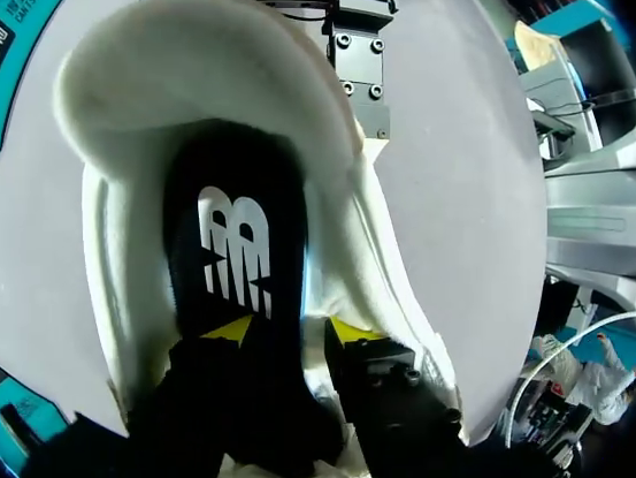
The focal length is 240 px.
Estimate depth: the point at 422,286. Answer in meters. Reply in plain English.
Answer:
Judging by eye, the point at 422,286 is 0.163 m from the camera.
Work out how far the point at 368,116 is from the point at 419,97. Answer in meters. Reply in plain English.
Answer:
The distance of the point at 368,116 from the point at 419,97 is about 0.112 m.
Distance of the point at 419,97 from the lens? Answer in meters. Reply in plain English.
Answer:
The z-distance from the camera to the point at 419,97 is 0.151 m.
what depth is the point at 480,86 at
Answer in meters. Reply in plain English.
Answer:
From the viewpoint of this photo, the point at 480,86 is 0.168 m away.
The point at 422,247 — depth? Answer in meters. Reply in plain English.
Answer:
The camera sees the point at 422,247 at a depth of 0.160 m.
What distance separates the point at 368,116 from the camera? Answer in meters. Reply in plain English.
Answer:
Looking through the camera, the point at 368,116 is about 0.079 m away.
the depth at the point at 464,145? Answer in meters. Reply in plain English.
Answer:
The photo places the point at 464,145 at a depth of 0.164 m.
